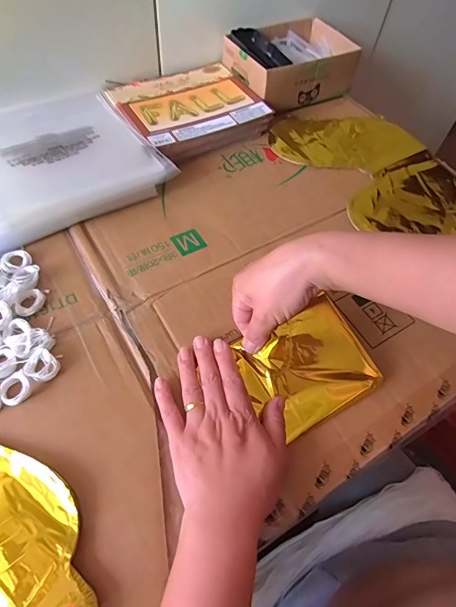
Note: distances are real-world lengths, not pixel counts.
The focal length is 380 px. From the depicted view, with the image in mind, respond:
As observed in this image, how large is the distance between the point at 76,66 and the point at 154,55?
0.398ft

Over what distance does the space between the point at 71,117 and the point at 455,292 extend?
53.1cm

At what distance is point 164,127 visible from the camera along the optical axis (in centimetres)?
52.5

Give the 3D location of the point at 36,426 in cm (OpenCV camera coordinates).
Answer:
(-16.2, 10.5, 32.5)

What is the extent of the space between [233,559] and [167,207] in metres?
0.381

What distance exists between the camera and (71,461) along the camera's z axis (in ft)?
1.031

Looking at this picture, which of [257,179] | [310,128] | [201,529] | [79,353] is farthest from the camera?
[310,128]

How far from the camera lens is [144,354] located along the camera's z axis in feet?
1.239

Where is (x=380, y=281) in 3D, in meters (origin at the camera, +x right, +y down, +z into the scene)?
(0.113, -0.016, 0.284)

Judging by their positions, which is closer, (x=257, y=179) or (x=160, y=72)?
(x=257, y=179)

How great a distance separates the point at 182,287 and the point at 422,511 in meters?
0.408

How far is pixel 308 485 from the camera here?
0.328 metres

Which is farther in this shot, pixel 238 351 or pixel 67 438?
pixel 238 351

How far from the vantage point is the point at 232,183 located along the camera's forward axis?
0.515m

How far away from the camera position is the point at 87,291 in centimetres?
41.0

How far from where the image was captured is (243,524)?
0.875ft

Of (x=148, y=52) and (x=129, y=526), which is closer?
(x=129, y=526)

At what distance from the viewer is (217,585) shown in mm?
239

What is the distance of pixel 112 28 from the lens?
1.898ft

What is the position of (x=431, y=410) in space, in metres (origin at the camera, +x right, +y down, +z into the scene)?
(0.198, 0.104, 0.374)

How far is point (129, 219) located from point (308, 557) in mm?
456

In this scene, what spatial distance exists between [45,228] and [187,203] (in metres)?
0.170

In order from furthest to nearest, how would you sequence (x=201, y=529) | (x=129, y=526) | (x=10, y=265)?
(x=10, y=265), (x=129, y=526), (x=201, y=529)
